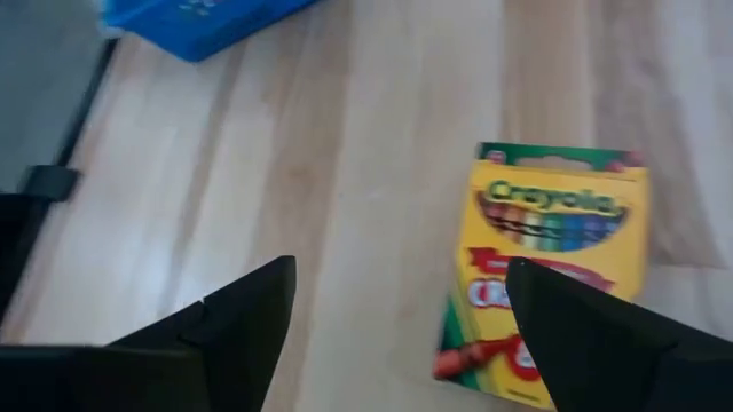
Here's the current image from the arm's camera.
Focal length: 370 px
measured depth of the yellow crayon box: 15.3 centimetres
